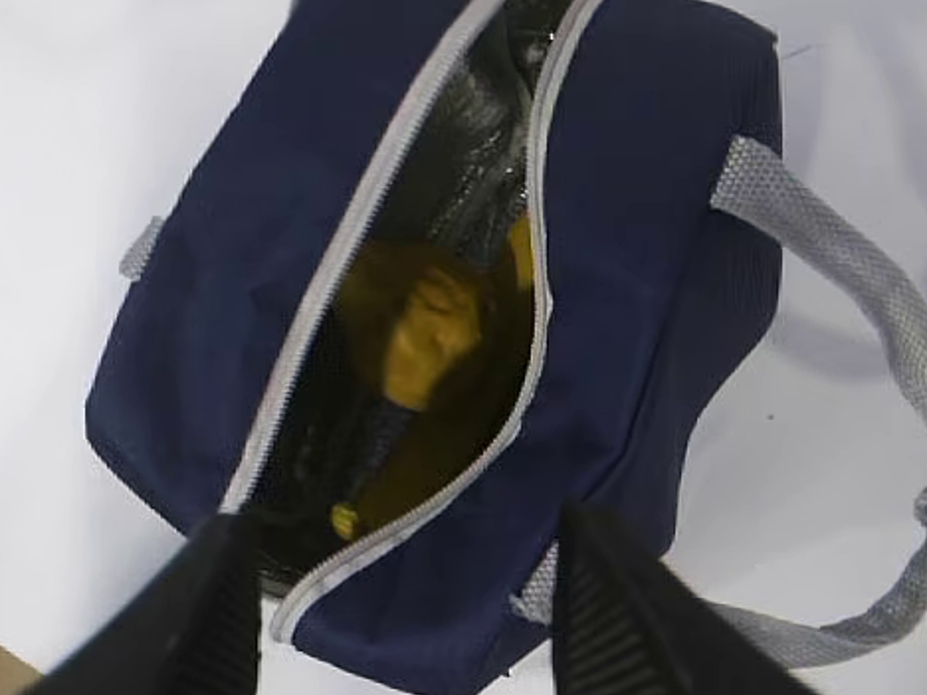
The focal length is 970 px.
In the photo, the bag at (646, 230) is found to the right of the gripper.
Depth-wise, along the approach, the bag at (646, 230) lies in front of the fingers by 13 centimetres.
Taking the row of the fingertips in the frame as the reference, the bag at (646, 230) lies above it.
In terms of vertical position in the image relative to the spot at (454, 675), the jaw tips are further up.
